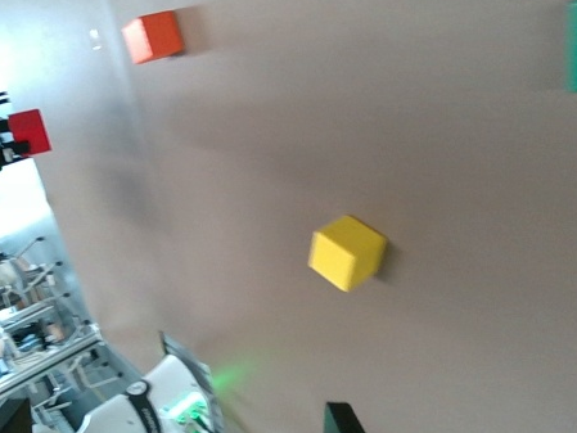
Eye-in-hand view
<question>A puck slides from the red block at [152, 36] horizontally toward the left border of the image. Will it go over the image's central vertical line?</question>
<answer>no</answer>
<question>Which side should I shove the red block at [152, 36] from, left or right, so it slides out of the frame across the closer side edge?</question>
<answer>right</answer>
